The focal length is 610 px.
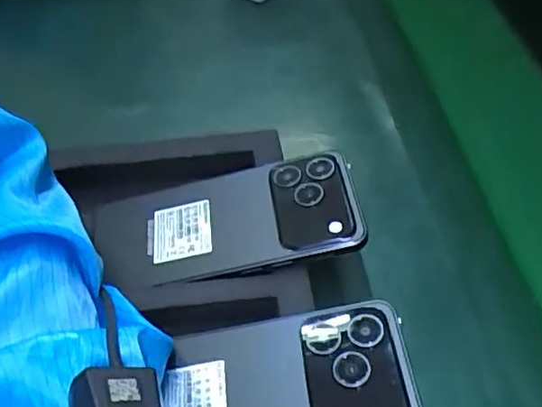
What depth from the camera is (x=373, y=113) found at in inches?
18.60

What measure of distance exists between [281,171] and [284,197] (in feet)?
0.06

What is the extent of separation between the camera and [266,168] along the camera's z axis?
374mm

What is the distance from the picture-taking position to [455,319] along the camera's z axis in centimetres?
34.8

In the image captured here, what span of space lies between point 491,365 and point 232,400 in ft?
0.47

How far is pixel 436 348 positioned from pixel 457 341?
0.041ft

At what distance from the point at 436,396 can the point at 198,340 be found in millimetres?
126

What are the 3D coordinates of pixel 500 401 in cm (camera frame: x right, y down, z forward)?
(11.8, 10.1, 31.8)

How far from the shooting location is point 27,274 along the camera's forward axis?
0.27 m

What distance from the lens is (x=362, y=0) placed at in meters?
0.63

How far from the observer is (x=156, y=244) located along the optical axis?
354 millimetres

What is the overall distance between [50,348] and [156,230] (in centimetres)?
13.2

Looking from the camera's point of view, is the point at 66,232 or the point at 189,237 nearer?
the point at 66,232

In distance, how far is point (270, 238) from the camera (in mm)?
336

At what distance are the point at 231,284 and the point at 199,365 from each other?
0.171ft

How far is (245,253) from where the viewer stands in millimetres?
336

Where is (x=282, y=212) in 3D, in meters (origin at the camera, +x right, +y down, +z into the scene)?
(0.007, 0.005, 0.350)

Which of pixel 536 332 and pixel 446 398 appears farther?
pixel 536 332

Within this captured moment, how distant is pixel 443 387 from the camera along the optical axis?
32.0 cm

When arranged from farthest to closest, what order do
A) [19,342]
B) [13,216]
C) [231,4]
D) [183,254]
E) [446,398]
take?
[231,4] > [183,254] > [446,398] > [13,216] > [19,342]

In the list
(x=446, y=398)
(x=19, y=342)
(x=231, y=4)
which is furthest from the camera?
(x=231, y=4)

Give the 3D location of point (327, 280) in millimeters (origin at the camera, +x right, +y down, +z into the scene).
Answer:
(33, 44, 351)
